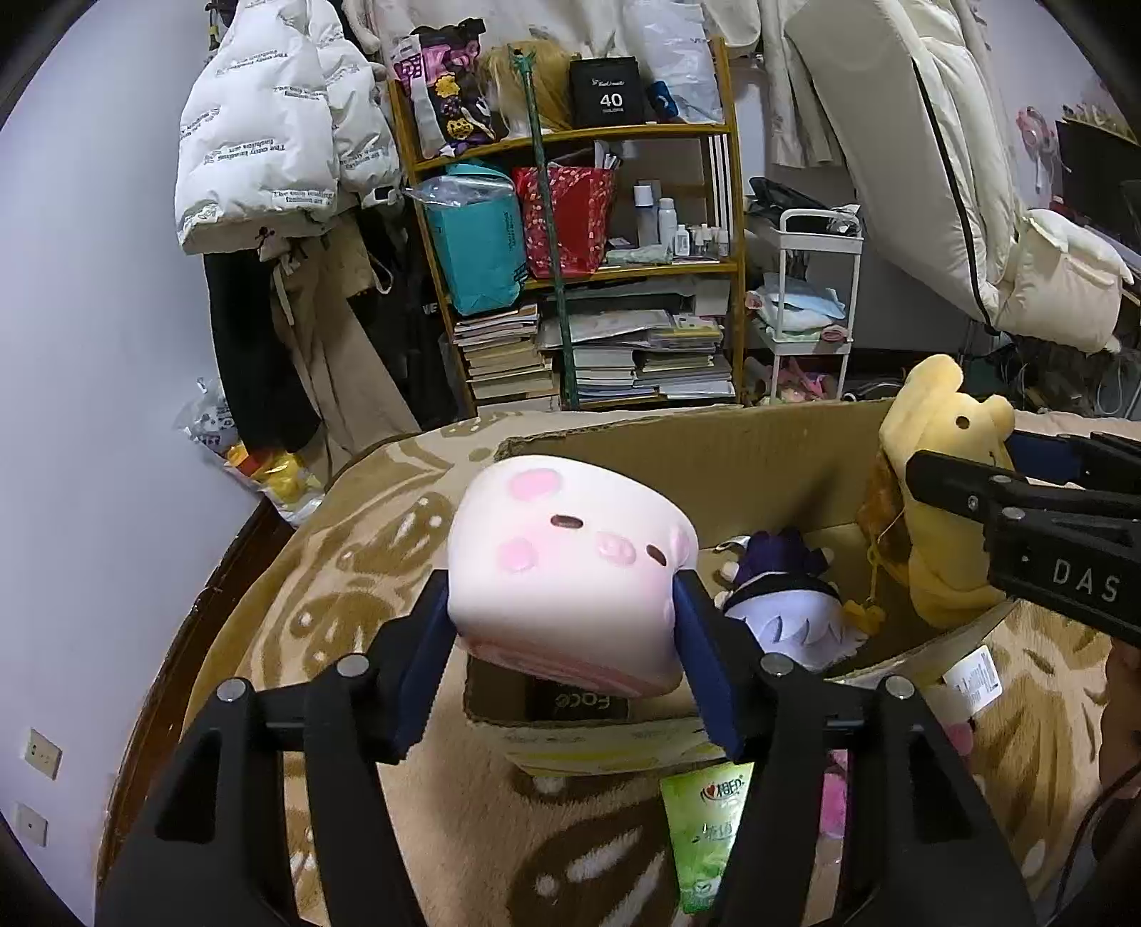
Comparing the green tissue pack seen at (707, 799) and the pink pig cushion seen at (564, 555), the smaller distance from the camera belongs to the pink pig cushion.
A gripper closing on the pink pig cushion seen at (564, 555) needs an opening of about 5.6 centimetres.
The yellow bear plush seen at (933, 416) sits 12.3 centimetres from the camera.
